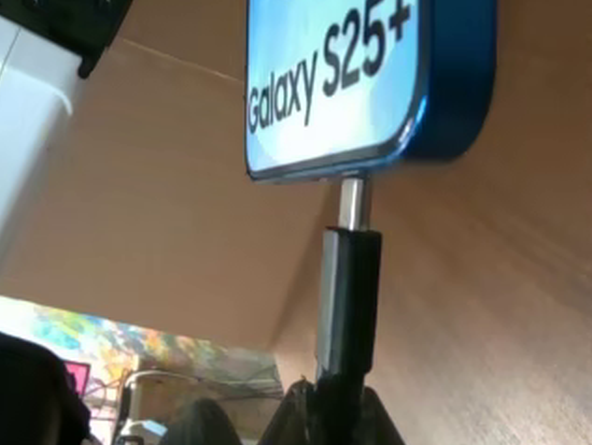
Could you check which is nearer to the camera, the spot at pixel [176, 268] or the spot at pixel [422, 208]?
The spot at pixel [422, 208].
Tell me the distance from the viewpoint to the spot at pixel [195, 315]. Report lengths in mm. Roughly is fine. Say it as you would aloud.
Nine hundred forty-seven millimetres.
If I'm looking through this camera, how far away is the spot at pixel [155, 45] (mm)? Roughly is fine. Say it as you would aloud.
Seven hundred eighty millimetres.
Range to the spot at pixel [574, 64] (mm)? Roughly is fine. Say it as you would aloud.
Four hundred fifty-three millimetres.
